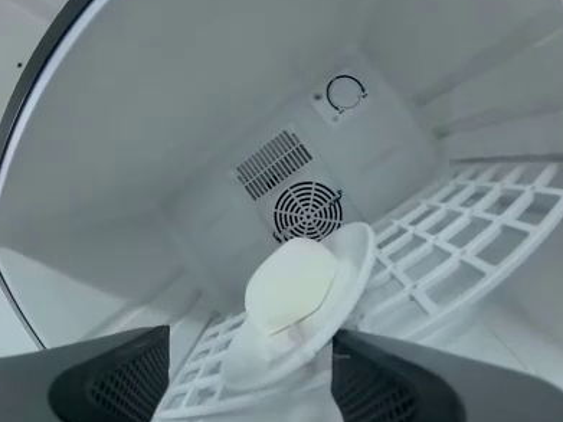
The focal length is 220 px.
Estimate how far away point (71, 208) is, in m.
0.149
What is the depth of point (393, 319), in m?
0.102
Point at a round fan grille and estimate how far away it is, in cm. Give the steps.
Position in the image: (308, 209)
Endpoints: (272, 213), (341, 208)
Size in the image = sqrt((341 - 272)^2 + (213 - 208)^2) = 69 px
Real size ≈ 8.3 cm
Depth = focal length * real size / size in the image = 220 * 8.3 / 69 = 26.5 cm
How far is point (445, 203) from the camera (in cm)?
14.7
